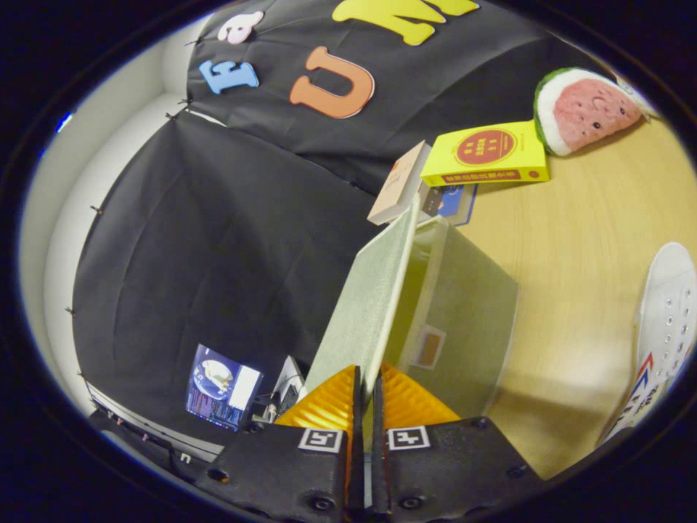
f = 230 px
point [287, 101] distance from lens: 68.1 cm
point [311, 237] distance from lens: 98.7 cm
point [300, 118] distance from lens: 75.1 cm
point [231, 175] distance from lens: 89.8 cm
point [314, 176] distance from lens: 95.6 cm
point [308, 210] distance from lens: 97.1 cm
